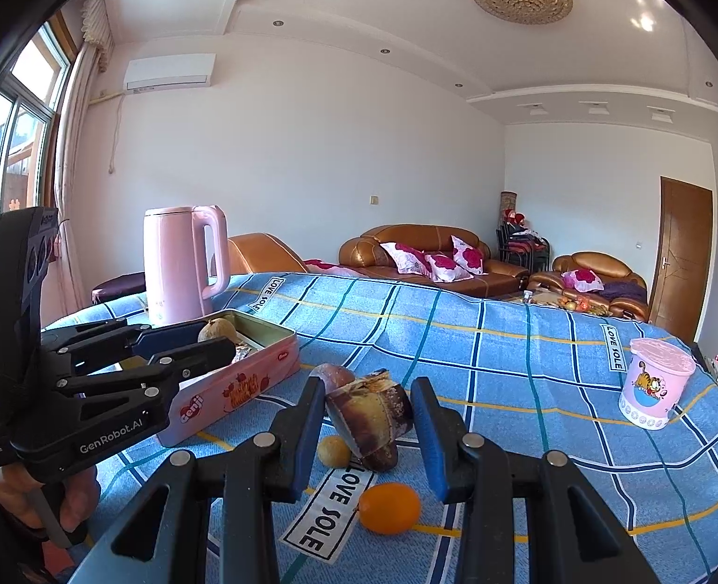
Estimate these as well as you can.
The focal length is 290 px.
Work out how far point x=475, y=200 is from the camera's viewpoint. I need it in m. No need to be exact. 3.63 m
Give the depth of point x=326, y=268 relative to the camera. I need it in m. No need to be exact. 1.65 m
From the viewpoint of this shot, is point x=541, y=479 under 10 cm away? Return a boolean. true
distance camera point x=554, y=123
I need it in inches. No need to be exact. 118 in
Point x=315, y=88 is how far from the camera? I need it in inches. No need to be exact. 88 in
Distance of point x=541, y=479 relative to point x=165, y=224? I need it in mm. 555 mm
